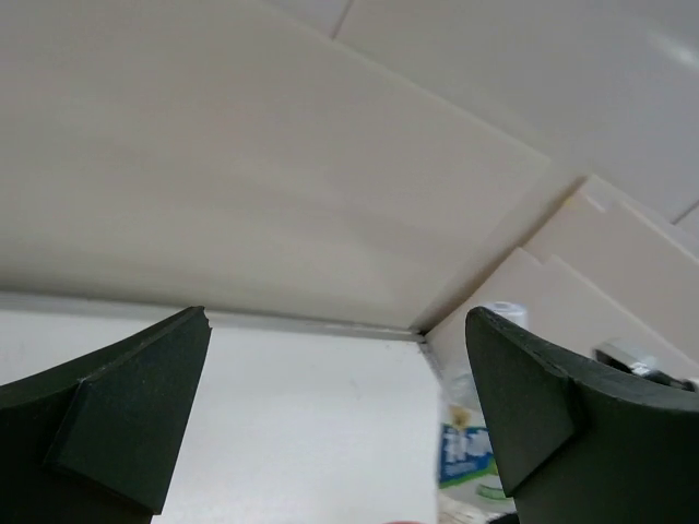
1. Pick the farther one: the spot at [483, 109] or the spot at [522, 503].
That's the spot at [483, 109].
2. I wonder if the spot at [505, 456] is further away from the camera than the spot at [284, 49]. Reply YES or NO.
NO
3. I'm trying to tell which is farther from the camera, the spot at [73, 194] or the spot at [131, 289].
Farther: the spot at [131, 289]
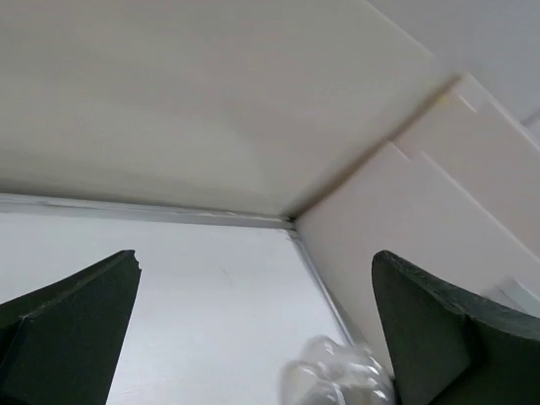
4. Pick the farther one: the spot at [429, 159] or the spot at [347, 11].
That's the spot at [429, 159].
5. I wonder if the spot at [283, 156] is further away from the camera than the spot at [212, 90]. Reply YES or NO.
YES
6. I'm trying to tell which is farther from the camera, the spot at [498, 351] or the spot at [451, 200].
Farther: the spot at [451, 200]
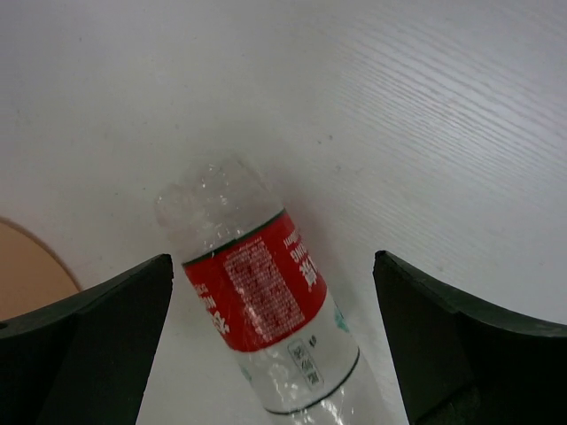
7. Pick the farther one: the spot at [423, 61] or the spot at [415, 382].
That's the spot at [423, 61].
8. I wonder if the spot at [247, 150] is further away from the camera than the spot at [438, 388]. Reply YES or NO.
YES
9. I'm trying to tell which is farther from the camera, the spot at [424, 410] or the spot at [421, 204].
Farther: the spot at [421, 204]
